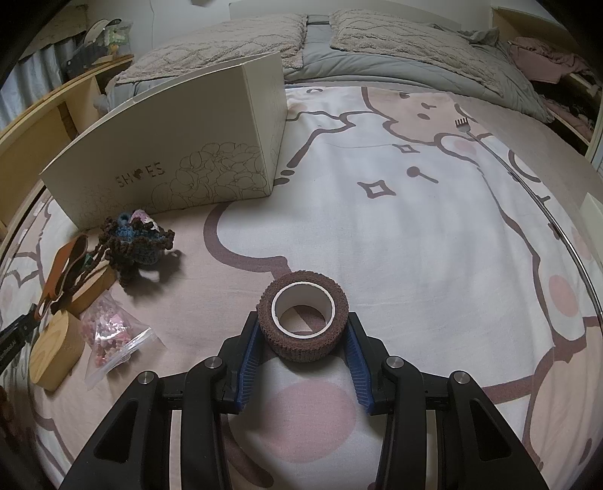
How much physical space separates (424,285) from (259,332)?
9.8cm

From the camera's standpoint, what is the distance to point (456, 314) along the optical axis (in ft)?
0.371

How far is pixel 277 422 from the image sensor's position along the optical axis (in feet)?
0.293

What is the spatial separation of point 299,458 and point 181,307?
11.0 cm

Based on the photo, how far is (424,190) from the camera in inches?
7.15

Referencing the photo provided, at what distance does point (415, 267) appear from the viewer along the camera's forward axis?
0.135 m

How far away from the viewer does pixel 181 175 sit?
0.169 m

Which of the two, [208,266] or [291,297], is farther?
[208,266]

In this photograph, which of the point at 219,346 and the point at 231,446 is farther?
the point at 219,346

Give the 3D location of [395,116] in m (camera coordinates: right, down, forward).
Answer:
(0.149, -0.232, 0.306)

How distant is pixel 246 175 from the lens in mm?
176

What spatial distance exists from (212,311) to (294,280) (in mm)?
55

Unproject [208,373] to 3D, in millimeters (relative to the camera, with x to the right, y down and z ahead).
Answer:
(-33, 40, 69)

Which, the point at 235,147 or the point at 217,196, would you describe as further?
the point at 217,196

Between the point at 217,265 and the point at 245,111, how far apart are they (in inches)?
4.23

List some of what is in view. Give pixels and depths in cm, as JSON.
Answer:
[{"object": "cream shoe box", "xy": [169, 150], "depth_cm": 14.8}]

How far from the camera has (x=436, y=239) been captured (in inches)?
5.80

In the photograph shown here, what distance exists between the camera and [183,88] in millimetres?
109
